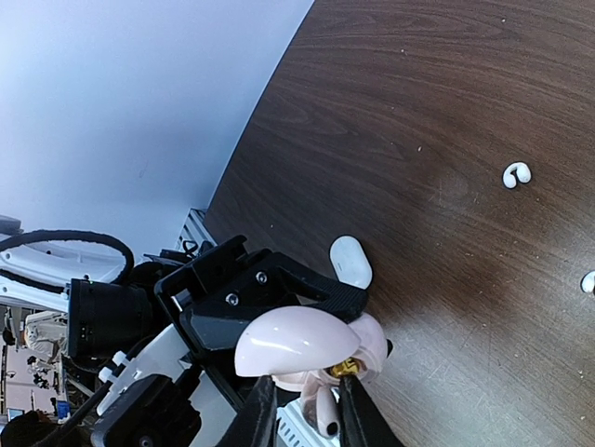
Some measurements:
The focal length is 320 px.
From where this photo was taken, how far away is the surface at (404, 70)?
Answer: 14 inches
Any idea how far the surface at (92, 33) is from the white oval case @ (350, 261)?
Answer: 22 inches
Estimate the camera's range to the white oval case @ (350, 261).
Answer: 13 inches
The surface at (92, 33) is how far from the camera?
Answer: 15 inches
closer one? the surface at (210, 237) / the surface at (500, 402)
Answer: The surface at (500, 402)
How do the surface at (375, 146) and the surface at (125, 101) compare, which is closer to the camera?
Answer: The surface at (375, 146)
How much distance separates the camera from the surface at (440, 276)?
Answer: 11 inches
